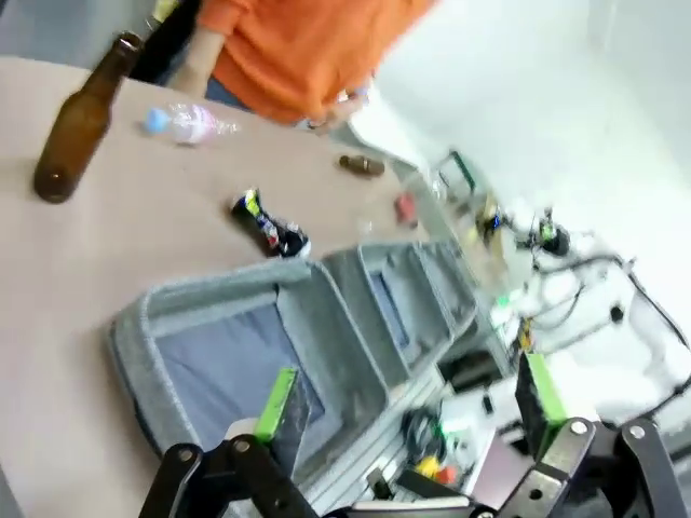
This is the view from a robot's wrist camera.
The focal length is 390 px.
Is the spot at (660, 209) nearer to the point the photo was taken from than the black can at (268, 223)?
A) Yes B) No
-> B
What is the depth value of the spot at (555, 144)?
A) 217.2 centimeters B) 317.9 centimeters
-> B
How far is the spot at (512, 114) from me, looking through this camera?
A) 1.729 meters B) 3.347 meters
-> B
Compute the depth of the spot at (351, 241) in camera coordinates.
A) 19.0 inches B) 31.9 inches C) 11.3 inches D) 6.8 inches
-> B
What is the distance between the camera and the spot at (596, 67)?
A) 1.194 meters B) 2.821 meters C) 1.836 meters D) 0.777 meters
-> B
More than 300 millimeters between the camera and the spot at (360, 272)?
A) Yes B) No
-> A
